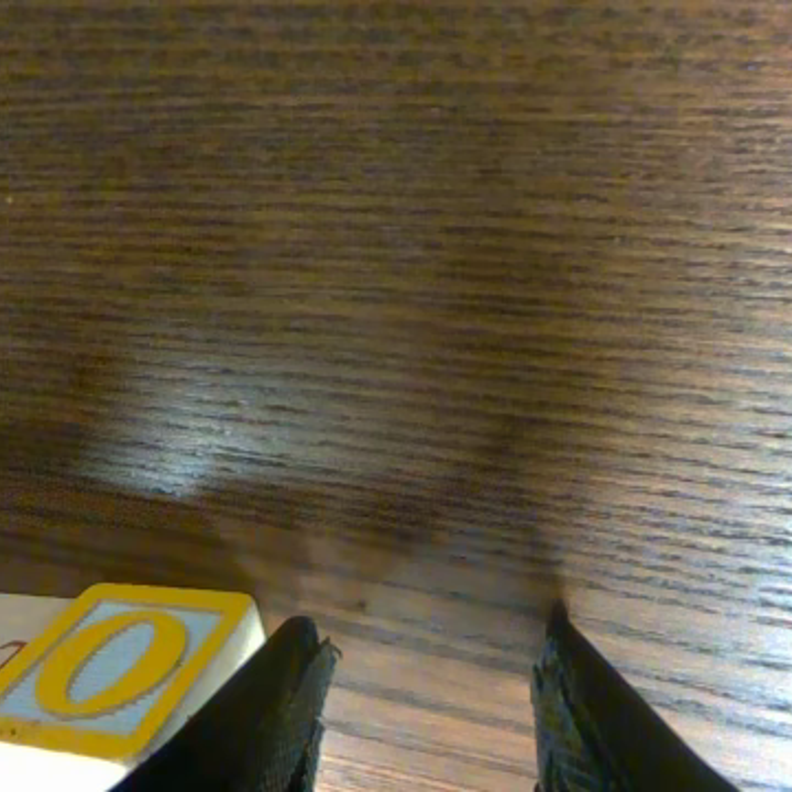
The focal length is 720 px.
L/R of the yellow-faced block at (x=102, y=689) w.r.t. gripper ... left
